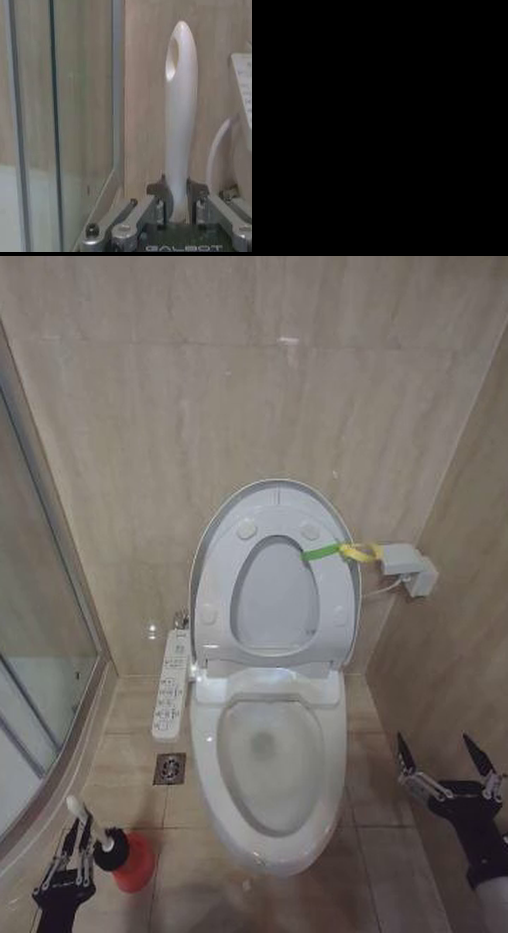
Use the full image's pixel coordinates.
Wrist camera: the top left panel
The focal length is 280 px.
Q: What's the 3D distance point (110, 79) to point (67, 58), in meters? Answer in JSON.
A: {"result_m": 0.354}
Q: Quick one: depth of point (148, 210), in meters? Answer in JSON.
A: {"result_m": 0.154}
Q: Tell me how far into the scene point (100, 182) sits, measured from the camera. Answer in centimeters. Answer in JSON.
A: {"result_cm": 83.8}
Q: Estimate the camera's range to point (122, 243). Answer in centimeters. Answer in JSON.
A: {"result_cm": 12.7}
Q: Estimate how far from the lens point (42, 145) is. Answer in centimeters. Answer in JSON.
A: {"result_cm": 48.8}
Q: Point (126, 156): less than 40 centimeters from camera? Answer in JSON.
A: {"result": false}
